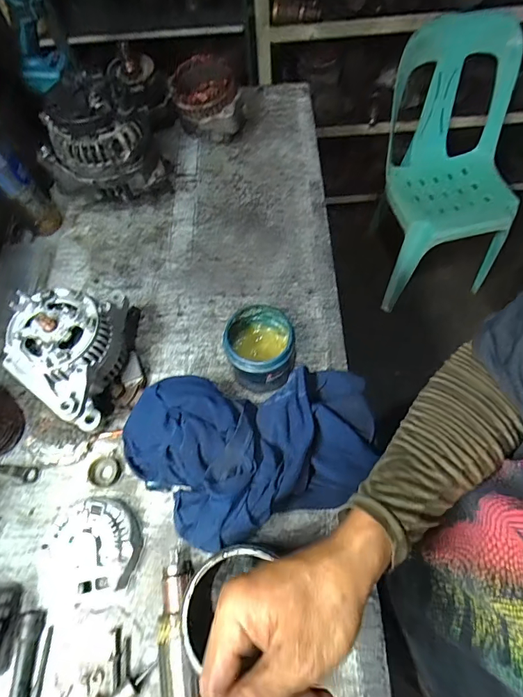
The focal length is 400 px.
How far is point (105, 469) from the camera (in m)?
0.517
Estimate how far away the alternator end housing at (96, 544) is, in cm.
47.6
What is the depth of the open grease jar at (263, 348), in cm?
53.9
